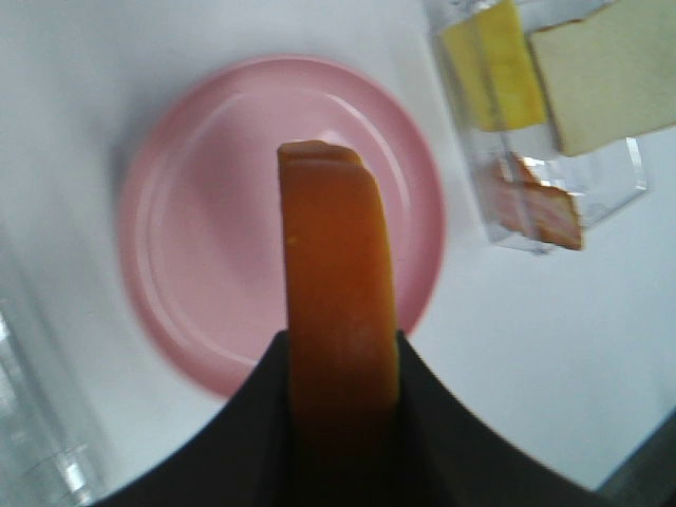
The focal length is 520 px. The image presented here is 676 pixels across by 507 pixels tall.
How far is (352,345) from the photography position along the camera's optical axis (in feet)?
0.272

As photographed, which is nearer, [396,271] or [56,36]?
[56,36]

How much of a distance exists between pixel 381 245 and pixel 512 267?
14.34 inches

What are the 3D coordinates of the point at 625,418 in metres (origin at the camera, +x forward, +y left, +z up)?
(0.489, -0.269, -0.175)

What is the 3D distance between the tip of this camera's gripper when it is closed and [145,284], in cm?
19.2

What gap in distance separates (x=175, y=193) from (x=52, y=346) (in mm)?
103

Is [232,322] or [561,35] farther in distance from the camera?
[561,35]

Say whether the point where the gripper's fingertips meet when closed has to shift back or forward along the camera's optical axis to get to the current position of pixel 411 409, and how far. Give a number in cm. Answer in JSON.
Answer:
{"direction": "back", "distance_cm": 3.6}

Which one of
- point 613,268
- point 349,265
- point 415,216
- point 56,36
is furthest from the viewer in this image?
point 613,268

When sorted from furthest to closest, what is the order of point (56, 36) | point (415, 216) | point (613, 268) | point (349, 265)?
point (613, 268) → point (415, 216) → point (56, 36) → point (349, 265)

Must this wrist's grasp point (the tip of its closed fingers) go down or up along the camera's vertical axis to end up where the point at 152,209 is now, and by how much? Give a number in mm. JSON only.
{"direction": "up", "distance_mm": 43}

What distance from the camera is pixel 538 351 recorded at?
1.438ft

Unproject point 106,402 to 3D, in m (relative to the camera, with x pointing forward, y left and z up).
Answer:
(0.287, 0.126, -0.094)

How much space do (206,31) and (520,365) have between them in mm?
344

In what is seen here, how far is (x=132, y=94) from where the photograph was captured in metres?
0.297

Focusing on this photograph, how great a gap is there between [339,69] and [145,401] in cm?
22.4

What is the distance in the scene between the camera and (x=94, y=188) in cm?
28.8

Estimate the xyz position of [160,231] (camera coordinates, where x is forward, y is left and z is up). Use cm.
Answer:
(29.3, 9.9, -0.1)

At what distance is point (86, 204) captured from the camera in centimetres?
28.6

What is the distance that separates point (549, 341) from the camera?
0.444 m

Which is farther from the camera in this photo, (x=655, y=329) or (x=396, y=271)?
(x=655, y=329)

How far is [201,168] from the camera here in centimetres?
30.5

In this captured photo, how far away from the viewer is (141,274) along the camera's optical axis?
282 millimetres

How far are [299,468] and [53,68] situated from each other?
0.904ft

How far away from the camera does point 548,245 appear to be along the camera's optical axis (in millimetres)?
362

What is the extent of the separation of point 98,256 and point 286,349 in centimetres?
21.9

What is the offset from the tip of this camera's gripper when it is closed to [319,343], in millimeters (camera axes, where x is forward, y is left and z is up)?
(-39, 3, 14)
